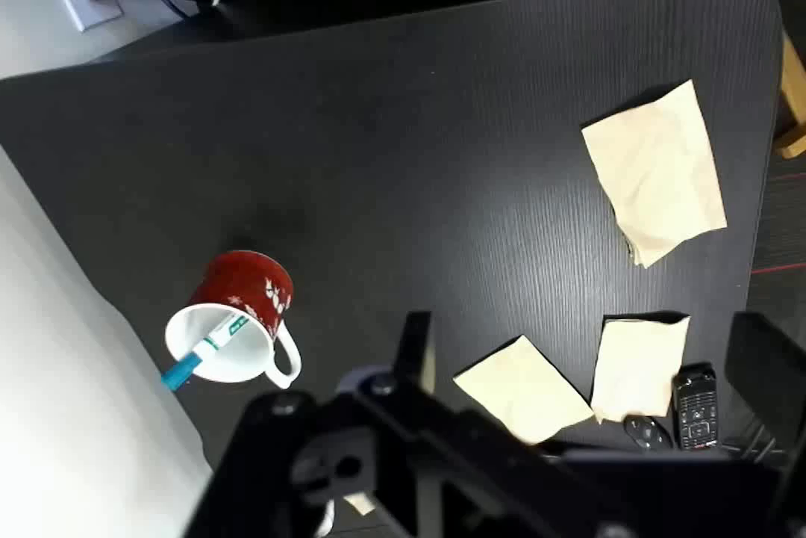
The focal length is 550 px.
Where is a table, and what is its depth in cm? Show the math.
Location: (367, 187)
Edge pixels: (25, 183), (757, 220)
Apparent size = √((757 - 25)² + (220 - 183)²) = 733 px
Real size ≈ 71.3 cm
Depth = focal length × real size / apparent size = 550 × 71.3 / 733 = 53.5 cm
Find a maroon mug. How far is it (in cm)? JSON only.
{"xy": [244, 280], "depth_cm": 51.9}
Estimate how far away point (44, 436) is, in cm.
63.0
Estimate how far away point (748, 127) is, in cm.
52.0
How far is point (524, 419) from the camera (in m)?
0.730
